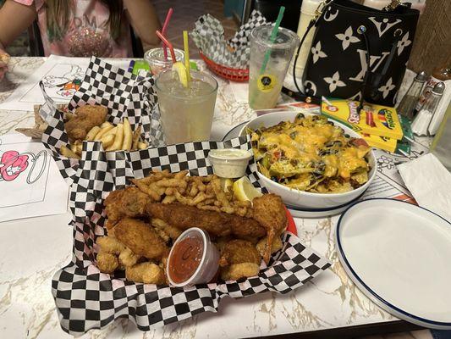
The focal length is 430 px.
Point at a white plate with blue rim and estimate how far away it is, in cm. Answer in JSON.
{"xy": [297, 209], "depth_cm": 60.3}
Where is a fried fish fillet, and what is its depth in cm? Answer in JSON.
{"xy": [206, 220], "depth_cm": 53.0}
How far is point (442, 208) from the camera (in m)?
0.64
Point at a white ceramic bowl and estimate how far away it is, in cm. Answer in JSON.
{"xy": [302, 195], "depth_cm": 57.9}
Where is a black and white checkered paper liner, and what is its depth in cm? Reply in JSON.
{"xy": [153, 300], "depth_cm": 48.1}
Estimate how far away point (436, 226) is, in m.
0.60
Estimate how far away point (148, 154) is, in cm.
61.1
